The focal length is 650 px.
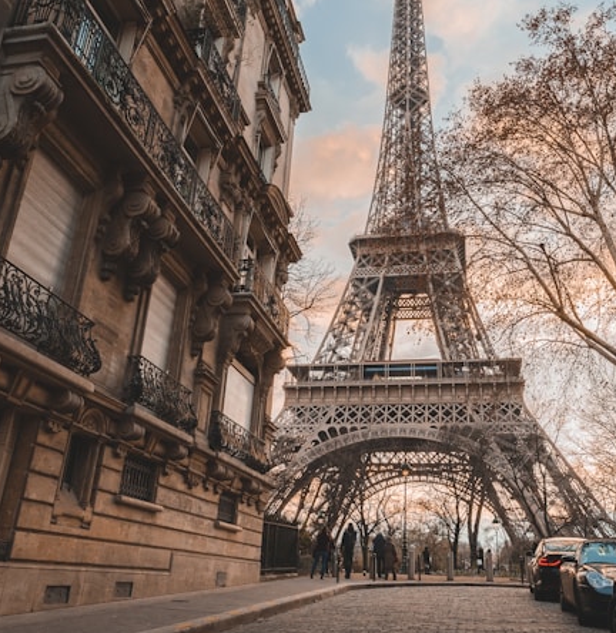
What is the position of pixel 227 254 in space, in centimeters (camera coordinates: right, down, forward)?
(-179, -139, 1486)

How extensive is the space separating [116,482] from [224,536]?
18.0 ft

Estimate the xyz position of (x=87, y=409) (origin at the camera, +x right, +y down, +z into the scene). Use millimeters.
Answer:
(-3324, 1421, 10166)

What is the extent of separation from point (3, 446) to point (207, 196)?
7217 mm

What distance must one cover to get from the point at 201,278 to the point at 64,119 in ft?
16.7

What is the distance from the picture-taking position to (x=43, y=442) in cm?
919

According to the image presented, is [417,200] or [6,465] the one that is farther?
[417,200]

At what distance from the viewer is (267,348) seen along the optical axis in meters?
18.3

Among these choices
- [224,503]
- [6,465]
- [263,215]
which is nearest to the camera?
[6,465]

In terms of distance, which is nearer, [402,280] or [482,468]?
[482,468]

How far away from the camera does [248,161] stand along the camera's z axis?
17455mm

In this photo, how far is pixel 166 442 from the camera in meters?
12.4

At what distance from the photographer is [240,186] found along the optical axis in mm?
17856

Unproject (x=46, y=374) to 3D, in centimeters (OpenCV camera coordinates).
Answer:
(-336, 75, 868)

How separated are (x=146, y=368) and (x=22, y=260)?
3465 mm

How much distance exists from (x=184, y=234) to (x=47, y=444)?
5122 millimetres

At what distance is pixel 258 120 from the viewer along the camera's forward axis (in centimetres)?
1969

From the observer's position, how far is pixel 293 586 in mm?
16944

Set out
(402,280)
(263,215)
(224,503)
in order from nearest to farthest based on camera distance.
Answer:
(224,503)
(263,215)
(402,280)

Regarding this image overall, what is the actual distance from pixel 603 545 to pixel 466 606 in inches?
129

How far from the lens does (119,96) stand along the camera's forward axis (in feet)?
36.0

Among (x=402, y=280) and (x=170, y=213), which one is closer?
(x=170, y=213)

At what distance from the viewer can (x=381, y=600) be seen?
49.8 ft
